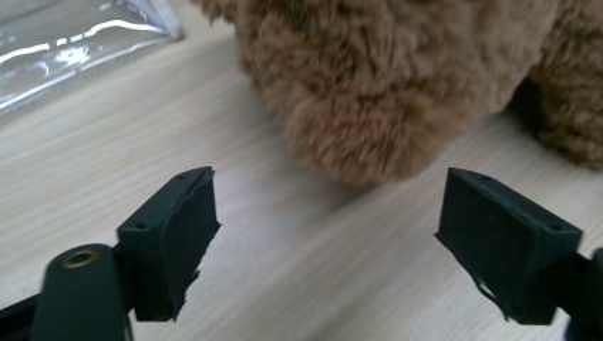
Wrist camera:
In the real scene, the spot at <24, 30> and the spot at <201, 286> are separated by 24.1 cm, point to point.
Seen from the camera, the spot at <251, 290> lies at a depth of 12.9 cm.
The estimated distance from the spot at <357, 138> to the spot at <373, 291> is 6.7 cm.
